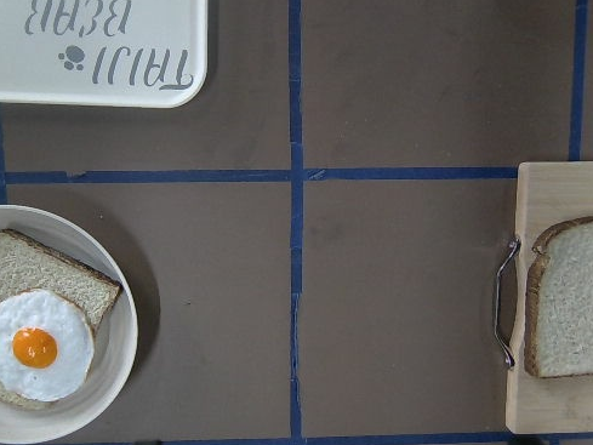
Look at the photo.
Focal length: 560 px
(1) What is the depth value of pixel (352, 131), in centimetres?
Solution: 47.2 cm
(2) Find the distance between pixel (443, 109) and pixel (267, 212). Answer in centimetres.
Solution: 17.1 cm
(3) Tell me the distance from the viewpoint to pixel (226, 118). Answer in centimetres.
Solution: 46.6 cm
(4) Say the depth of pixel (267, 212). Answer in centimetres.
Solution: 47.5 cm
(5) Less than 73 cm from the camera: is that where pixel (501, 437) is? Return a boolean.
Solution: true
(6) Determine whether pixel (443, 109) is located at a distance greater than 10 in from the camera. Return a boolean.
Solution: true
